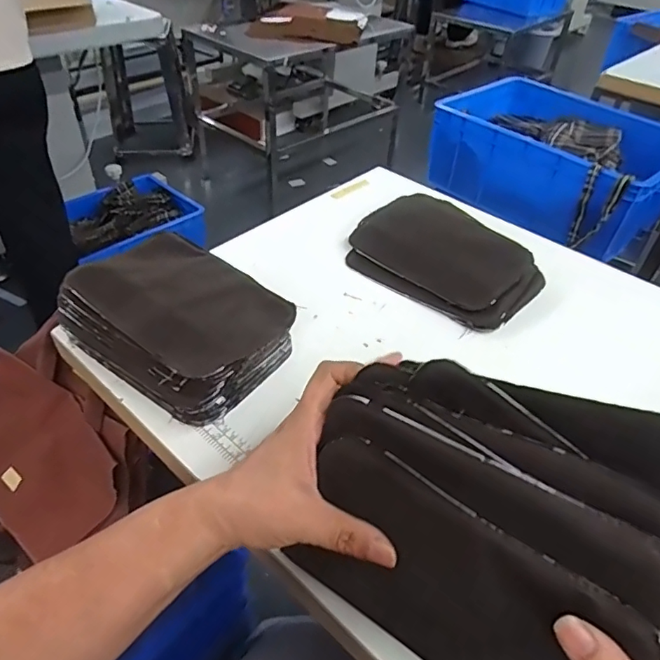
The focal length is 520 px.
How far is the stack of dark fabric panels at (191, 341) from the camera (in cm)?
47.7
